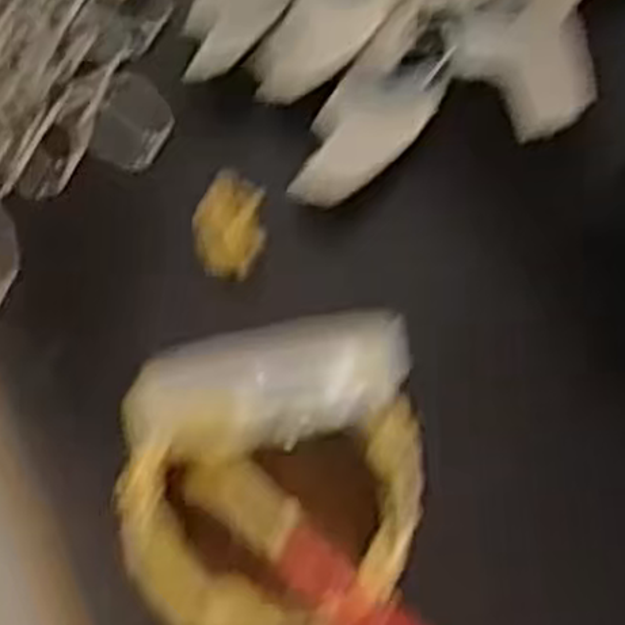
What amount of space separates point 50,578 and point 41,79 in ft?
0.592

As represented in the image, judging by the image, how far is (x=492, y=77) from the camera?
37.9cm

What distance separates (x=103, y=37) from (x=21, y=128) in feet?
0.163

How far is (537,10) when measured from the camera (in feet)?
1.264

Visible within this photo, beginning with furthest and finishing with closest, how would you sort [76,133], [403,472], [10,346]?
[76,133] > [10,346] > [403,472]

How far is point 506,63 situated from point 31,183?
6.88 inches

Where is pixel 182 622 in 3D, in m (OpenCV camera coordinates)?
(-0.029, 0.068, 0.239)

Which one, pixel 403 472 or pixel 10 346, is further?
pixel 10 346

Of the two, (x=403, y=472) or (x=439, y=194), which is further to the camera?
(x=439, y=194)

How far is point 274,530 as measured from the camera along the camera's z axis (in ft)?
0.830

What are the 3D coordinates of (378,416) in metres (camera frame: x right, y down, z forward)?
(0.016, 0.025, 0.258)

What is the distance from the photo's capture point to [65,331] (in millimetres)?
348

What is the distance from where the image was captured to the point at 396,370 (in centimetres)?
26.3

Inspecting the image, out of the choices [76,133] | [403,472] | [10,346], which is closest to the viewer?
[403,472]

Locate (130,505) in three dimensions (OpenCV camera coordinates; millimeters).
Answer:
(-43, 45, 251)

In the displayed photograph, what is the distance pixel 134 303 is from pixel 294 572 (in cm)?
13.4

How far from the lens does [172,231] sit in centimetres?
36.4

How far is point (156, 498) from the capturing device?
253 millimetres

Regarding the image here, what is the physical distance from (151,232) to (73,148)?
4.5 cm

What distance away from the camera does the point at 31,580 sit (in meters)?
0.305

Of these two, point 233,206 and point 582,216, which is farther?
point 582,216

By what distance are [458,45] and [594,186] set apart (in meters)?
0.073

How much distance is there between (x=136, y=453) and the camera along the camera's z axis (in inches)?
9.98
